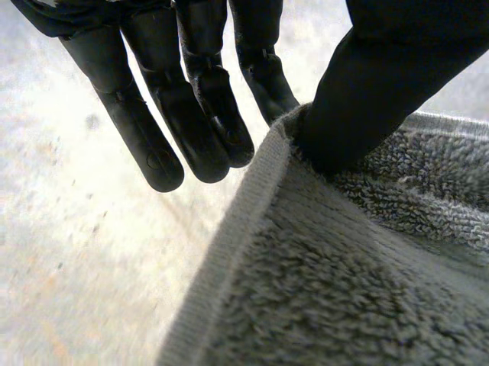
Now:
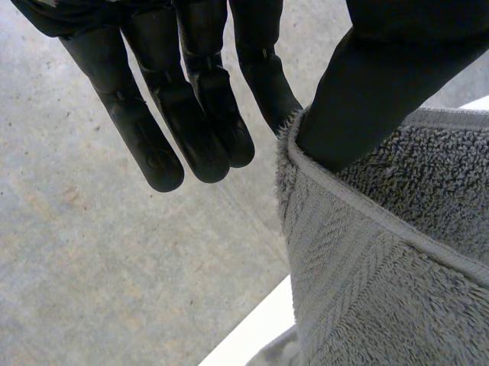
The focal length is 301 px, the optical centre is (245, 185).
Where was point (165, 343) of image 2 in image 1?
out of view
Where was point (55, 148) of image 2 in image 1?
[142, 342]
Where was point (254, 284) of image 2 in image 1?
out of view
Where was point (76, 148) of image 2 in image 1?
[160, 341]
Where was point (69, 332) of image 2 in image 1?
out of view
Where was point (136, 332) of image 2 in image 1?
out of view
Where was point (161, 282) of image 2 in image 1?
out of view
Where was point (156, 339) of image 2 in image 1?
out of view
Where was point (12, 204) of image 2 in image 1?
out of view
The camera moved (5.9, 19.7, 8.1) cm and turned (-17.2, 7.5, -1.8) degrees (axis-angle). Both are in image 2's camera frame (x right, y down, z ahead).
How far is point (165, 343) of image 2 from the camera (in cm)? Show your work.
Match in image 1: out of view, so can't triangulate
Estimated depth ≈ 57.6 cm
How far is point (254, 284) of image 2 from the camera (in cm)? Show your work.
Match in image 1: out of view, so can't triangulate
Estimated depth ≈ 63.8 cm
